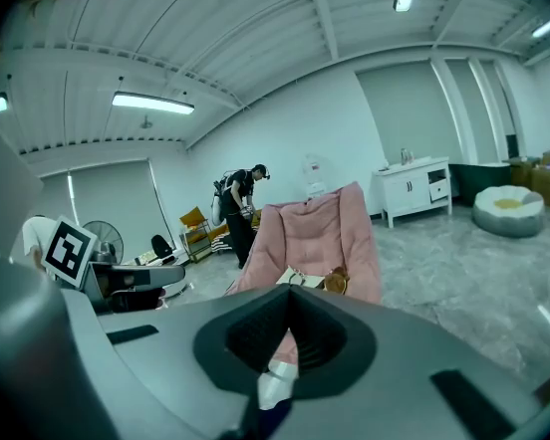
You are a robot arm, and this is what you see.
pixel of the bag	(303, 281)
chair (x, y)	(318, 230)
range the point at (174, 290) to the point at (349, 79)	4.23 metres
